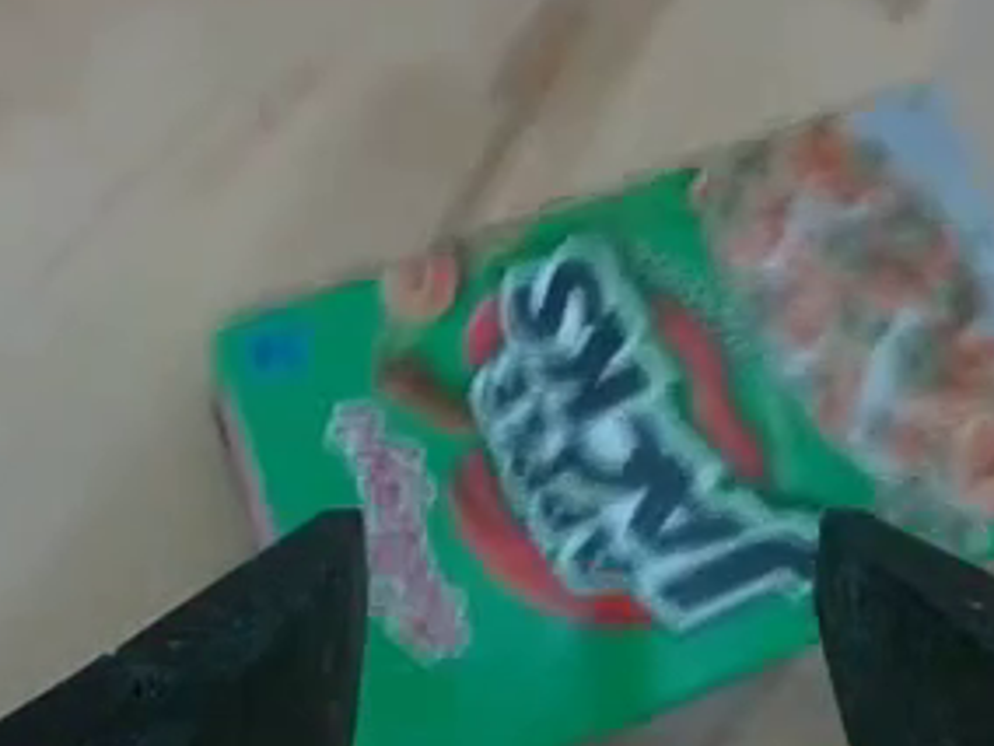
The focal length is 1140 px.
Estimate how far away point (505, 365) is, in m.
0.159
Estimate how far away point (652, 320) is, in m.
0.163
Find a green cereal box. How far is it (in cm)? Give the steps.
Pixel: (743, 348)
Edges: (556, 208), (755, 672)
Size in pixels = sqrt((755 - 556)^2 + (672 - 208)^2) = 505 px
Physical size: about 7.1 cm
Distance = focal length * physical size / size in pixels = 1140 * 7.1 / 505 = 16.0 cm
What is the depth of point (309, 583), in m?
0.087
